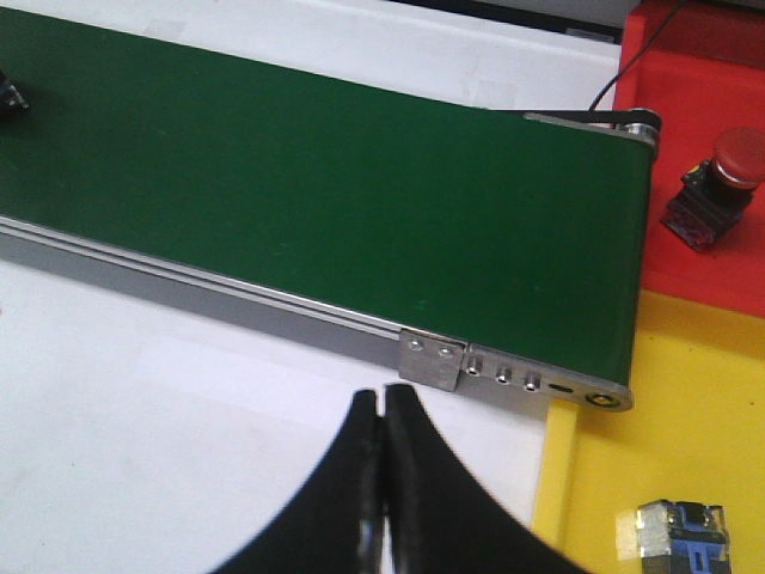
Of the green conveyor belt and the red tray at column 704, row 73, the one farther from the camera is the red tray.
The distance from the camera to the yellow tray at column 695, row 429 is 12.9 inches.
